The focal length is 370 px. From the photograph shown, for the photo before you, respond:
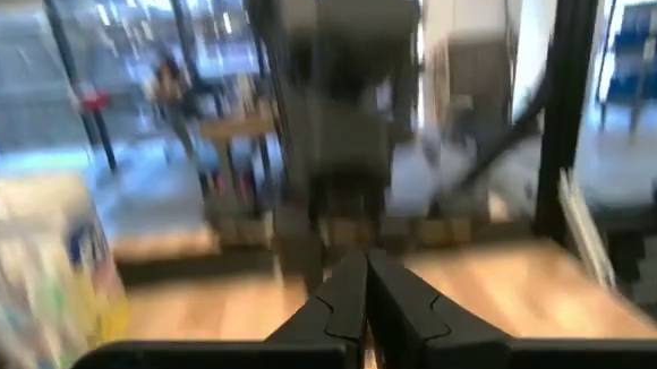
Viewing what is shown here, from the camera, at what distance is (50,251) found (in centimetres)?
29.5

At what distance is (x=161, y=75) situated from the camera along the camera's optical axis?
3.78 m

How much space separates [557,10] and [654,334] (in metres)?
0.38

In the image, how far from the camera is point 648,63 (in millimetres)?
3235

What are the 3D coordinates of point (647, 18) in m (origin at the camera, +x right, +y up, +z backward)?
(2.751, 1.431, -3.133)

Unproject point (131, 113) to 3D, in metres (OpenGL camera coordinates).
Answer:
(-2.111, 0.759, -3.976)

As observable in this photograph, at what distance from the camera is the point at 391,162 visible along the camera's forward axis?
0.702 ft

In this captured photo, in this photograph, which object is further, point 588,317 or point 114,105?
point 114,105

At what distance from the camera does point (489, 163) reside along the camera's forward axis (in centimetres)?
49.9

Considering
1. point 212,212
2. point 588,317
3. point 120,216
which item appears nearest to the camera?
point 212,212

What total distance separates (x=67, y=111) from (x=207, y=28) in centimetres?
194.2

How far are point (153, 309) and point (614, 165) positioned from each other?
11.007 feet

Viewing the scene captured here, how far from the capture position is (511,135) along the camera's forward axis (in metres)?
0.49

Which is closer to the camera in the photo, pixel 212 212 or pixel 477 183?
pixel 212 212

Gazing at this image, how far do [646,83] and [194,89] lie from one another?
4.29 m

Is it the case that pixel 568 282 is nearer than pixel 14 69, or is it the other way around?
pixel 568 282

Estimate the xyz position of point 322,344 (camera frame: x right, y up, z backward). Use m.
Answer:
(-0.001, -0.015, -0.035)

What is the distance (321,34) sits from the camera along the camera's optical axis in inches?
8.56

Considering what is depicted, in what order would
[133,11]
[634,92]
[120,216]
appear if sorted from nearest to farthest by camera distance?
[120,216]
[634,92]
[133,11]

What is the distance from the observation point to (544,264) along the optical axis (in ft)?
1.64

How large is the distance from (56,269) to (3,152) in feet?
17.50

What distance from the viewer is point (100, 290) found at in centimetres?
41.1

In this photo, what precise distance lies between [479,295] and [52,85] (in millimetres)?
5016
